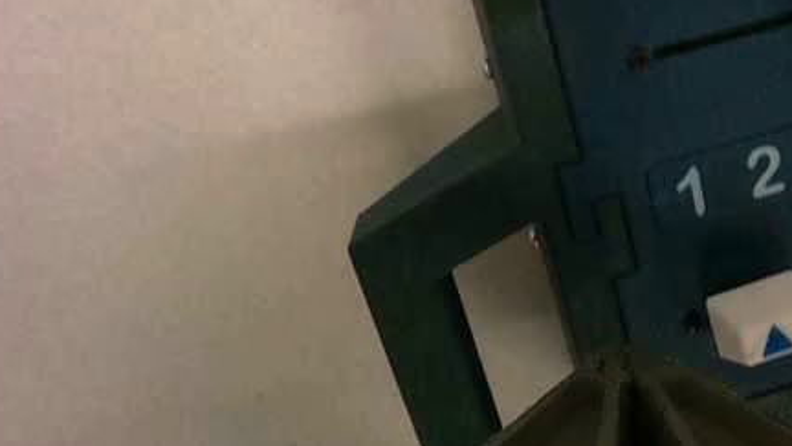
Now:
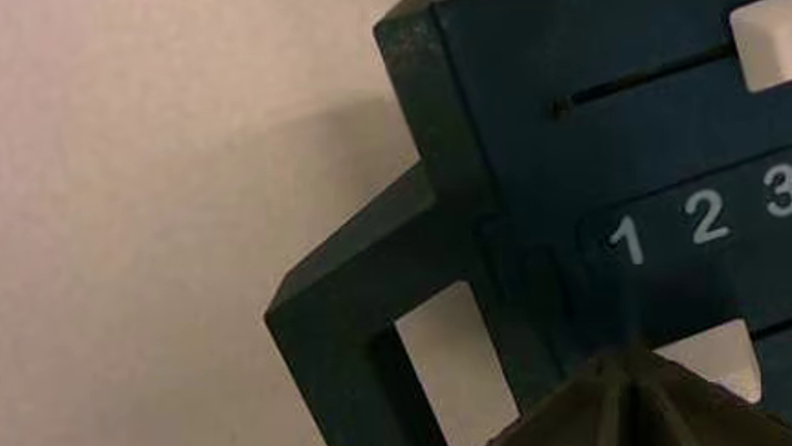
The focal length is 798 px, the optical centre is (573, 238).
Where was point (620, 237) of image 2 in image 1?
[686, 187]
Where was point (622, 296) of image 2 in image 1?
[683, 244]
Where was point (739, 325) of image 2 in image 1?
[791, 277]
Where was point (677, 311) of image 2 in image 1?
[732, 261]
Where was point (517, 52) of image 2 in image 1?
[607, 5]
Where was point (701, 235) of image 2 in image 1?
[759, 190]
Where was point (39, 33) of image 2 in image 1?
out of view
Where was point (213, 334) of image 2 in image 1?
[251, 291]
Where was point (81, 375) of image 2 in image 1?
[117, 326]
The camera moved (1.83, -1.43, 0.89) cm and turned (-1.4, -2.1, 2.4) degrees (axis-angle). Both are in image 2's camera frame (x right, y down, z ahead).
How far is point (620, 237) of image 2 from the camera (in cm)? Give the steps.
Match in image 1: (686, 187)
Lens distortion: small
Corrected for the turn = (686, 187) rotated by (1.4, 2.1, -2.4) degrees = (714, 162)
Parallax in x = 714 - 620 = 94 px
Pixels from centre = 714 - 573 = 141 px
Depth = (focal length · move right - pixels from centre · move ahead) / parallax = (798 · 1.83 - 141 · 0.89) / 94 = (1460.34 - 125.49) / 94 = 1334.85 / 94 = 14.2 cm
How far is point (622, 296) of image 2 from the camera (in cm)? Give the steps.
Match in image 1: (683, 244)
Lens distortion: small
Corrected for the turn = (683, 244) rotated by (1.4, 2.1, -2.4) degrees = (713, 219)
Parallax in x = 713 - 622 = 91 px
Pixels from centre = 713 - 573 = 140 px
Depth = (focal length · move right - pixels from centre · move ahead) / parallax = (798 · 1.83 - 140 · 0.89) / 91 = (1460.34 - 124.6) / 91 = 1335.74 / 91 = 14.7 cm
